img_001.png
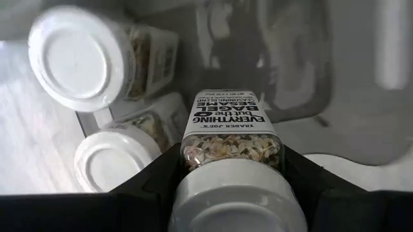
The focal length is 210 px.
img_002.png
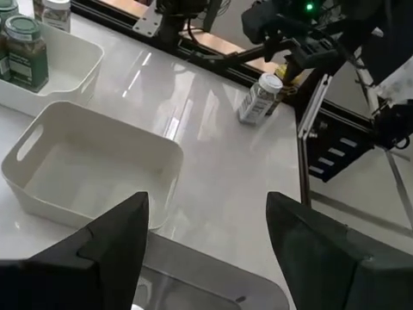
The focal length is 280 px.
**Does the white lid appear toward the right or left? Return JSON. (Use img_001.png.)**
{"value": "left"}

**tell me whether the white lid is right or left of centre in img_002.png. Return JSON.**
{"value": "right"}

